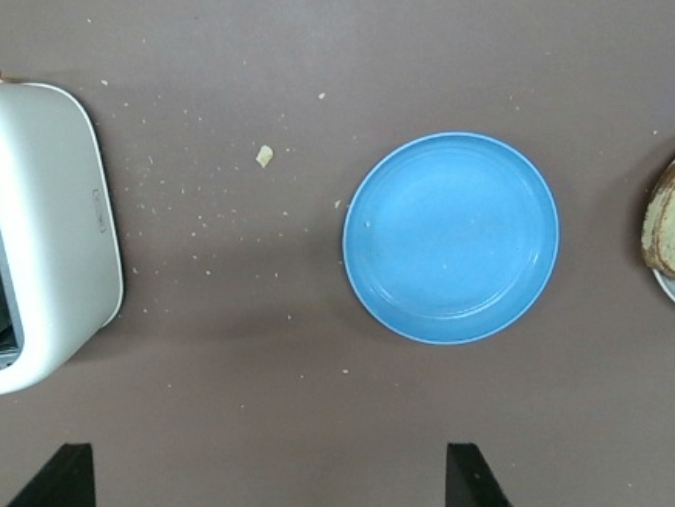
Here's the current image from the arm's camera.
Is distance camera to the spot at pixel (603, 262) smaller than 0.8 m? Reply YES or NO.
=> YES.
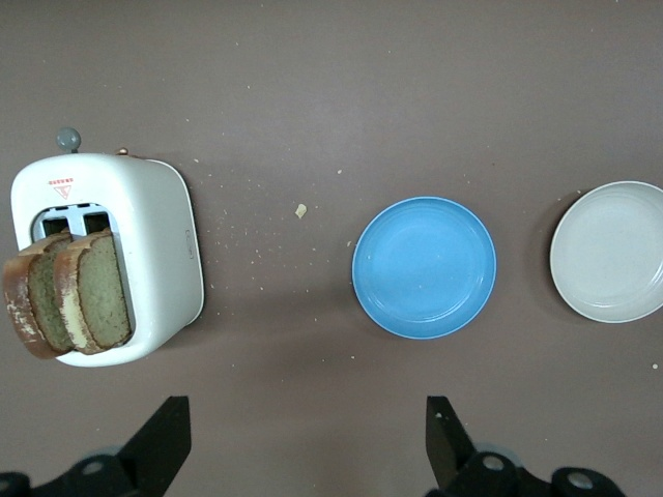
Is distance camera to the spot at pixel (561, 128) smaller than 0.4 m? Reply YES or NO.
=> NO.
